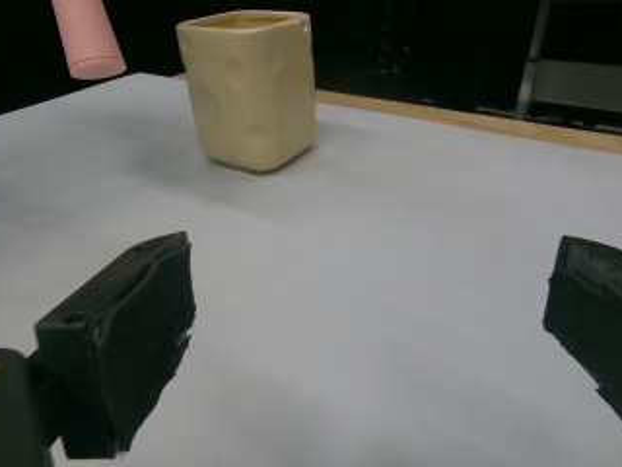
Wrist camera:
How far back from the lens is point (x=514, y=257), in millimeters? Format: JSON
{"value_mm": 245}
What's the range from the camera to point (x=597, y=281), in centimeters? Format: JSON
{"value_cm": 7.6}
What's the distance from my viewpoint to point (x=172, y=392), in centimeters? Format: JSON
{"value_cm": 18.7}
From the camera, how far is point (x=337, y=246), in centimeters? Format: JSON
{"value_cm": 26.6}
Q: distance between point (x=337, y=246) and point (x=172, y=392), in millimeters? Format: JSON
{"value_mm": 127}
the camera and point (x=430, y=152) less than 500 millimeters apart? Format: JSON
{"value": true}
